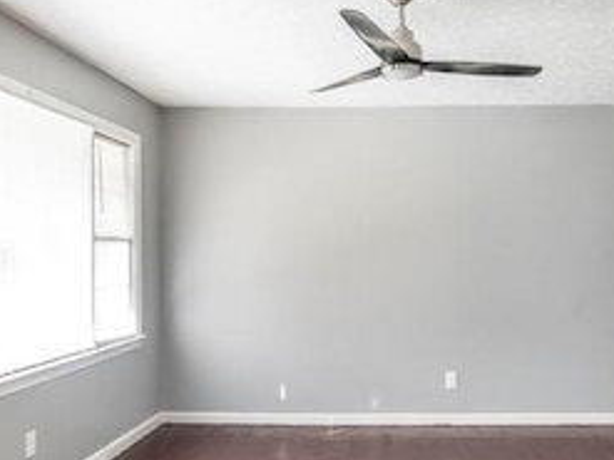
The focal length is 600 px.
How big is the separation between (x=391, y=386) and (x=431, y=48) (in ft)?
8.54

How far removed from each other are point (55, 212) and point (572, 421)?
3.91 meters

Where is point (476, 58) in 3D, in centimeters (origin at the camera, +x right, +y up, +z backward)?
(106, 104, -355)

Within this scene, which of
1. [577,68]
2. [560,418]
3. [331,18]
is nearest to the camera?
[331,18]

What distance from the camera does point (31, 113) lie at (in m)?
3.54

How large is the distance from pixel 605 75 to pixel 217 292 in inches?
130

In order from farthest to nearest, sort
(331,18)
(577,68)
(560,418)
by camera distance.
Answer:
(560,418), (577,68), (331,18)

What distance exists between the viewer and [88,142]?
13.4 ft

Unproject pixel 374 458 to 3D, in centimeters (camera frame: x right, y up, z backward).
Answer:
(48, -153, -389)

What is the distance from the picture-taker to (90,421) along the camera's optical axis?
3.97 meters

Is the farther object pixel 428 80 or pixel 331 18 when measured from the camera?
pixel 428 80

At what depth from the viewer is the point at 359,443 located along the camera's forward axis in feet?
13.9

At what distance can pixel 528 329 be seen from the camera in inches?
176

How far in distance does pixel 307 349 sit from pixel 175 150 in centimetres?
190

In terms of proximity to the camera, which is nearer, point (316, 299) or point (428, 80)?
point (428, 80)

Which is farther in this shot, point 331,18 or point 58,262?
point 58,262

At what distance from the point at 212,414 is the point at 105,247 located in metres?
1.58

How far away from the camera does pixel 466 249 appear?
4.58 m

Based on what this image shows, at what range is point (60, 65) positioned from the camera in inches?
149

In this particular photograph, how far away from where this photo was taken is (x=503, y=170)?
4560 millimetres

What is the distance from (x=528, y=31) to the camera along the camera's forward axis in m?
3.08

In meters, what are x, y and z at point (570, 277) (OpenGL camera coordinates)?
(2.12, -0.38, -4.42)

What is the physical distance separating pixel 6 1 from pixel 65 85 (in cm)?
70
